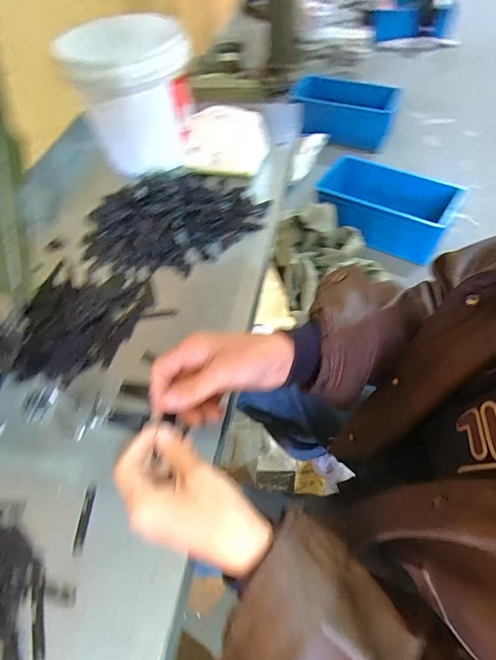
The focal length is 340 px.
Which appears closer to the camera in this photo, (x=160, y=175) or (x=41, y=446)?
(x=41, y=446)

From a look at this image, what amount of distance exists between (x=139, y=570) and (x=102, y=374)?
0.668 feet

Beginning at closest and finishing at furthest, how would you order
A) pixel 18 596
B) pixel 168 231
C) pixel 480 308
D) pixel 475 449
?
1. pixel 475 449
2. pixel 480 308
3. pixel 18 596
4. pixel 168 231

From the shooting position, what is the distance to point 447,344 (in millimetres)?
249

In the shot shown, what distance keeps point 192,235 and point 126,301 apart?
13.5cm

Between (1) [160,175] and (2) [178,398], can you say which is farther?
(1) [160,175]

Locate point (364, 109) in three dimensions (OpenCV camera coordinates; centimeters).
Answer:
(68.4, -127.3, 210.5)

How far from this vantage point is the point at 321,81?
2.312 metres

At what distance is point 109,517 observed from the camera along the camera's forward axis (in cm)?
29.8

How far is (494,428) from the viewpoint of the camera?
199 mm

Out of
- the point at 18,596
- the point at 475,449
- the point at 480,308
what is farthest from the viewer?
the point at 18,596

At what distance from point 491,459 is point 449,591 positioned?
0.081 meters

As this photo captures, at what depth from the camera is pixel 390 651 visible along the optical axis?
0.574ft

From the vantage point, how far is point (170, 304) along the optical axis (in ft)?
1.466

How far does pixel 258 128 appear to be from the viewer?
58.1 centimetres

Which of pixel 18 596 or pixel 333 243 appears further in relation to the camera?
pixel 333 243

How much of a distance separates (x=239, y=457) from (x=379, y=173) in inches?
57.84

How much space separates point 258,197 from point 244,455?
2.229 ft

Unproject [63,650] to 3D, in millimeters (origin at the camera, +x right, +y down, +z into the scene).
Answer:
(-141, 244, 246)

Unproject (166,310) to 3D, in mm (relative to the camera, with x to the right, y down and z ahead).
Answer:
(-101, -22, 439)

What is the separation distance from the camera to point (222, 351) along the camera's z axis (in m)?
0.268

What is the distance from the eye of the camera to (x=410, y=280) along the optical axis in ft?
5.143

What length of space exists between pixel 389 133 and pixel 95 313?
89.21 inches
